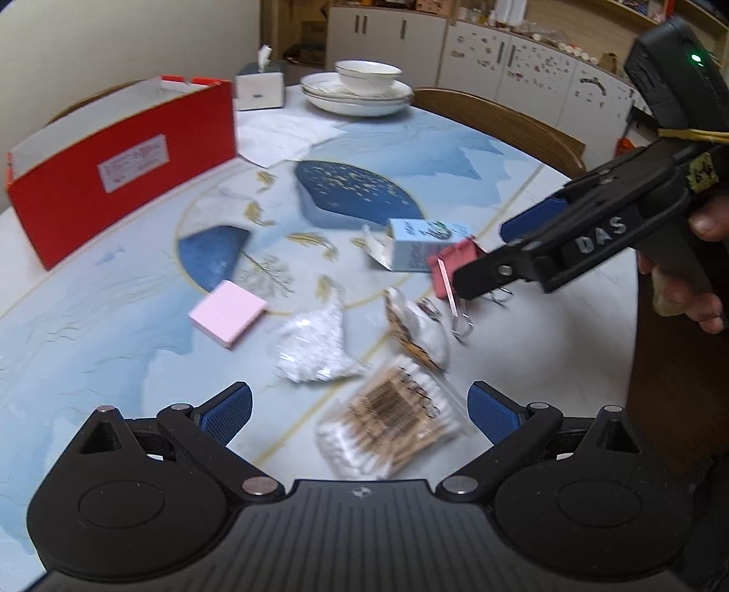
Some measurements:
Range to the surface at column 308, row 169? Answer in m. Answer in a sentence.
The distance from the camera to the surface at column 308, row 169 is 0.387 m.
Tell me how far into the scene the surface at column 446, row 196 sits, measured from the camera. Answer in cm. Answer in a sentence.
Along the camera's viewing axis, the surface at column 446, row 196 is 37.1 cm out.
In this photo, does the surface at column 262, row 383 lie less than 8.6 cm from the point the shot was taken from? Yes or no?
no
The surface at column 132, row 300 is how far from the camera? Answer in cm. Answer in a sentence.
The depth of the surface at column 132, row 300 is 23.6 cm.
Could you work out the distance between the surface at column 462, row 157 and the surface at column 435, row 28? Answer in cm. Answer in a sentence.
The real-world distance between the surface at column 462, row 157 and the surface at column 435, row 28 is approximately 194.3 cm.
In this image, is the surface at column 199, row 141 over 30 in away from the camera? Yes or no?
no
